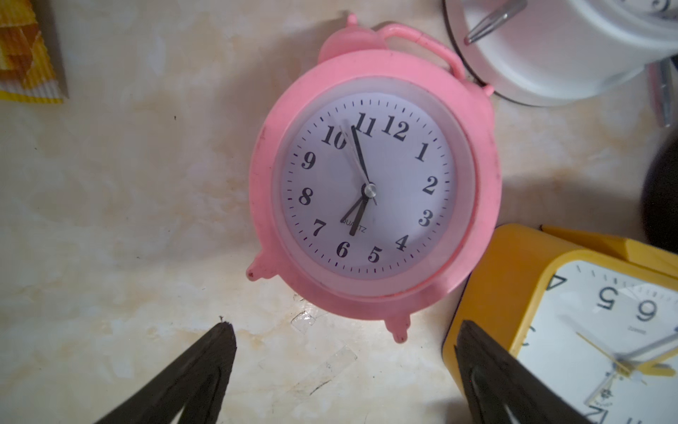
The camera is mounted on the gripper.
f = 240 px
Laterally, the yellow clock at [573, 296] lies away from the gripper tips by 11.0 cm right.
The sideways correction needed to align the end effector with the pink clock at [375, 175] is 1.6 cm right.
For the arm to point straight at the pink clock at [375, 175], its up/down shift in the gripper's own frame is 4.9 cm up.
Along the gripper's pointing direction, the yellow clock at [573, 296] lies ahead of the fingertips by 1.9 cm.
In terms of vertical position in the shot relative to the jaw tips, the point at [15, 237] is further up.
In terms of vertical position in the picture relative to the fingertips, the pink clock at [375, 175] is further up.
